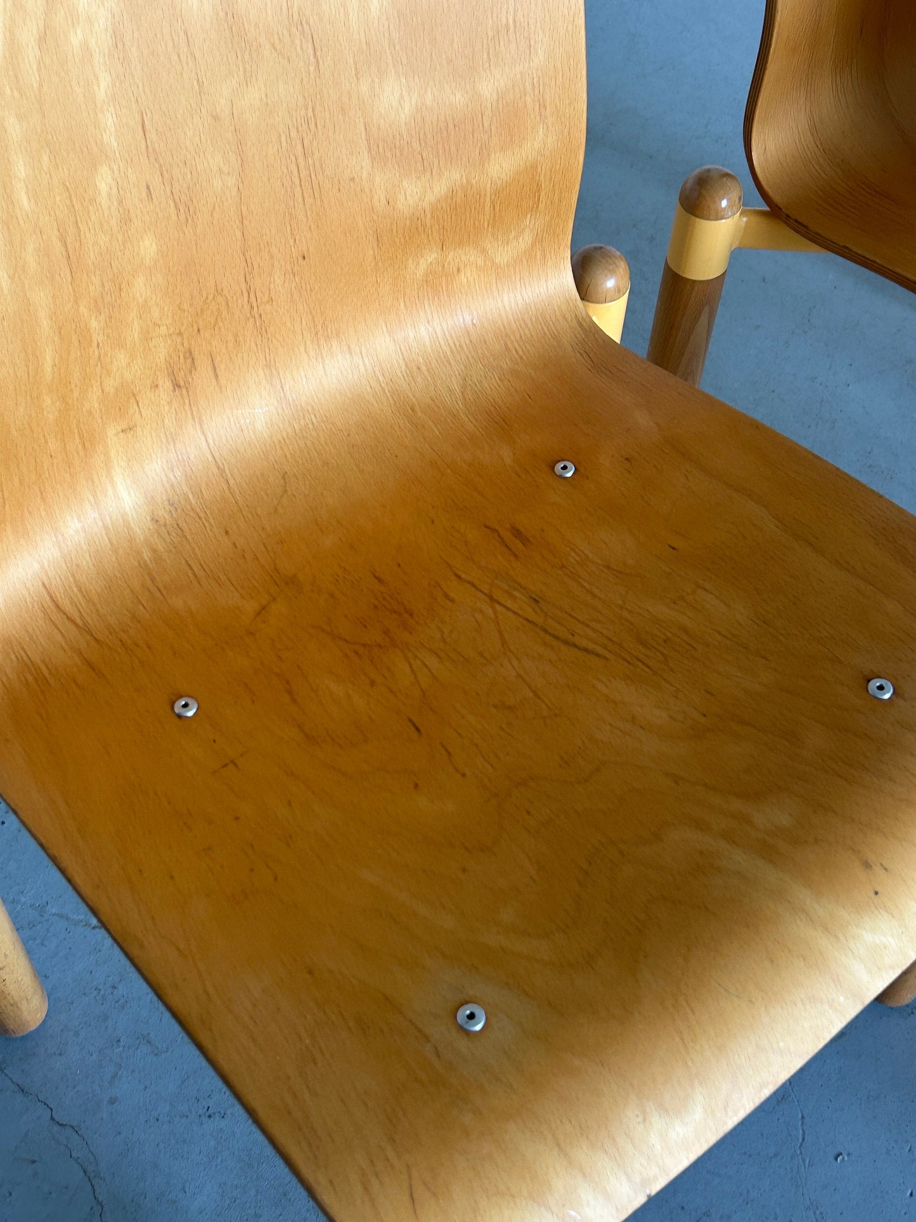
The image puts pixel 104,503 at a depth of 0.817 meters.
Of pixel 793,394 and the rounded dowel leg top at 602,286, the camera is closer to the rounded dowel leg top at 602,286.
The distance from the rounded dowel leg top at 602,286 to the yellow lacquered joint at 727,237 is 0.123 meters.
As far as I can tell, the yellow lacquered joint at 727,237 is 1.076 meters from the camera.
The estimated depth of pixel 711,1019 from the camera is 0.709 meters.
Measured in 3D, the distance from pixel 104,503 to pixel 793,394 is 0.801 meters.
